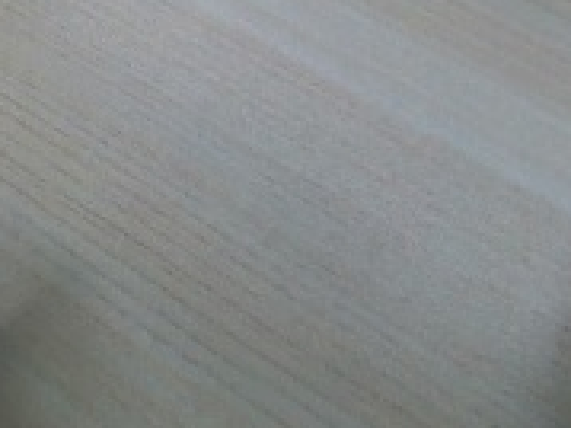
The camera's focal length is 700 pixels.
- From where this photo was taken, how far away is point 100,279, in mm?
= 101
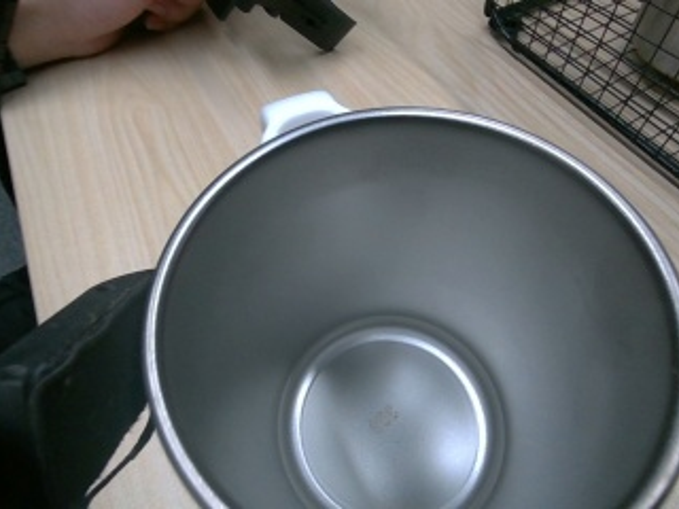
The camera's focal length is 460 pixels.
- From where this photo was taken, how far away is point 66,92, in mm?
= 280
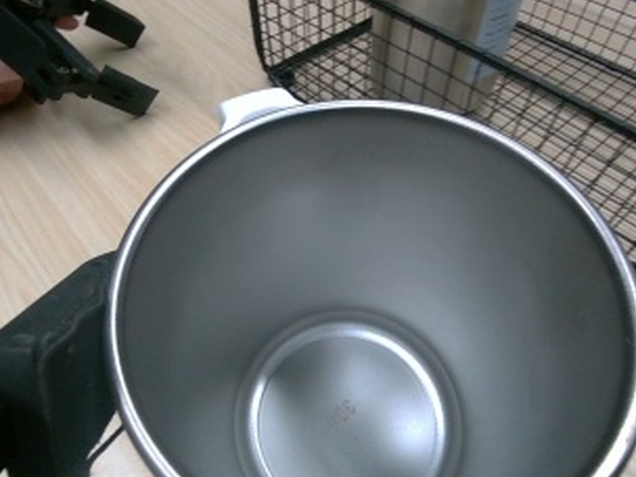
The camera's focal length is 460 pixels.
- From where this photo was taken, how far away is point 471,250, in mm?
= 92
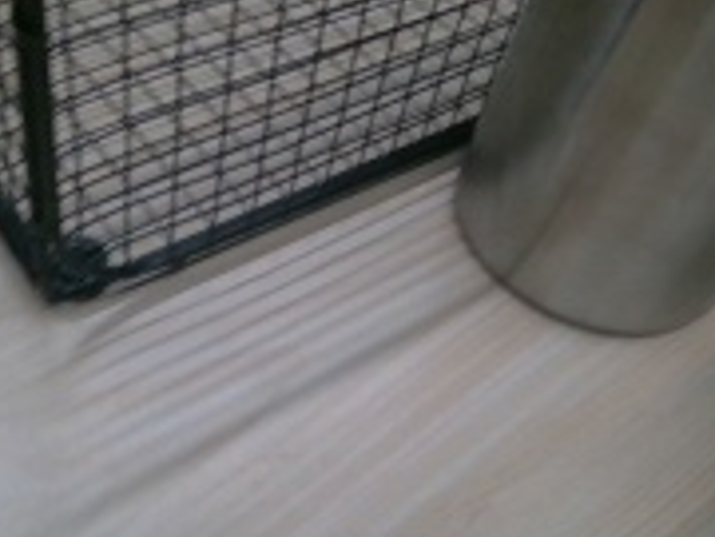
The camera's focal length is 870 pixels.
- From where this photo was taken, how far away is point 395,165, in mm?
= 275
